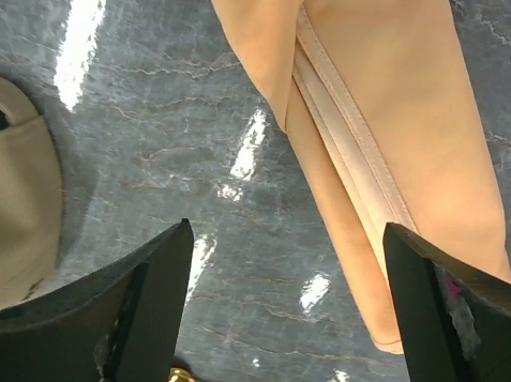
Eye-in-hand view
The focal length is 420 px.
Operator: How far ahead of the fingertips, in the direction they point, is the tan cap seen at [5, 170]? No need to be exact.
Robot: 4 centimetres
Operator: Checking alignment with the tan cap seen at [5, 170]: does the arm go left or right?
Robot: left
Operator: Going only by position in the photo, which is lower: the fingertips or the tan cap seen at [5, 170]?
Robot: the fingertips
